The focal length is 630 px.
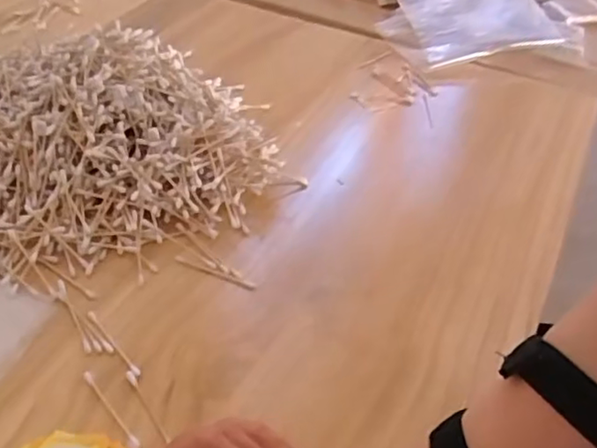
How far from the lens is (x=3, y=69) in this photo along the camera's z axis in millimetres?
606

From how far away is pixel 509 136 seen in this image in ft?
2.31

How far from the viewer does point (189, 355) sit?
0.44 metres

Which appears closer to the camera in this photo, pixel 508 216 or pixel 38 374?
pixel 38 374

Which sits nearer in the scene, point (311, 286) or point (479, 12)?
point (311, 286)

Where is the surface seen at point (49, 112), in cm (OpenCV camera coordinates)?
(-22.5, -10.0, 56.8)

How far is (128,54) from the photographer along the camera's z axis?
59.2 centimetres

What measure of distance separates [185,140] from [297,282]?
16.3 cm

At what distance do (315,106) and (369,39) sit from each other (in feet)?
0.58

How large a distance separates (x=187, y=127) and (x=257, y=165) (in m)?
0.07

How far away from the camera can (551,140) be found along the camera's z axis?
70.3cm

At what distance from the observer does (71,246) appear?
1.654ft

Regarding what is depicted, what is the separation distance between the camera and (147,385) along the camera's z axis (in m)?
0.41

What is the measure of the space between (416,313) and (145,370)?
20.9 centimetres

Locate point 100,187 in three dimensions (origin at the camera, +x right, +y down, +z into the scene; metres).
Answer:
(-0.167, -0.031, 0.527)

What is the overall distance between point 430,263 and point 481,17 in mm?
473

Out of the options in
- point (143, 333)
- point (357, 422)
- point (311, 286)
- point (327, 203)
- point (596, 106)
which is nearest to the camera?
point (357, 422)

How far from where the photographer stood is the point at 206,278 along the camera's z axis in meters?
0.50

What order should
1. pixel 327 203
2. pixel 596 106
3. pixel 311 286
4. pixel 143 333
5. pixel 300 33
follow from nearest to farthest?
pixel 143 333
pixel 311 286
pixel 327 203
pixel 596 106
pixel 300 33

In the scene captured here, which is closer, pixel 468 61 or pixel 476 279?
pixel 476 279

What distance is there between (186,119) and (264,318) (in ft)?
0.67

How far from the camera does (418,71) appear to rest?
0.79m

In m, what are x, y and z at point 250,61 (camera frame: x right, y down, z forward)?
(-0.061, -0.203, 0.803)
